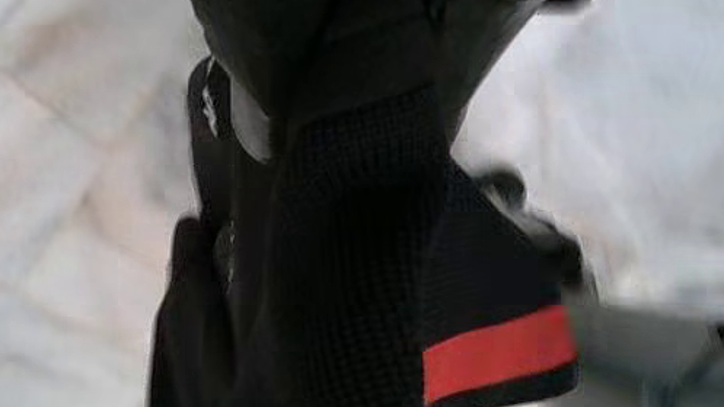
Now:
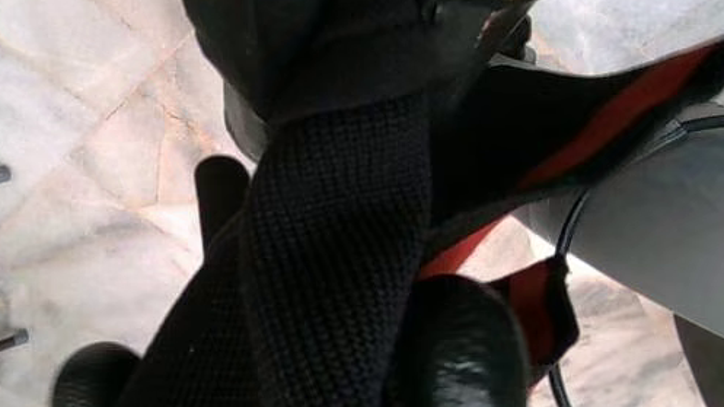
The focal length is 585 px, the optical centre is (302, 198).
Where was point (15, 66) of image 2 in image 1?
[79, 336]
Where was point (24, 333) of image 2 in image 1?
out of view
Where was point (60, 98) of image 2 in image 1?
[123, 358]
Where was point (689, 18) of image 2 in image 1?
[717, 167]
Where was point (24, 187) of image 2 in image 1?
out of view
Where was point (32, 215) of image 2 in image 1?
out of view
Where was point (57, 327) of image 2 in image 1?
out of view
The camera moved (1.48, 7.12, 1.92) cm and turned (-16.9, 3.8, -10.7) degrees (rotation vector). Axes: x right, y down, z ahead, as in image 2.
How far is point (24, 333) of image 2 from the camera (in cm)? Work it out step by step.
In image 1: out of view, so can't triangulate
Estimated depth ≈ 120.7 cm
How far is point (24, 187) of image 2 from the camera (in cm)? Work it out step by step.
In image 1: out of view, so can't triangulate
Estimated depth ≈ 98.3 cm
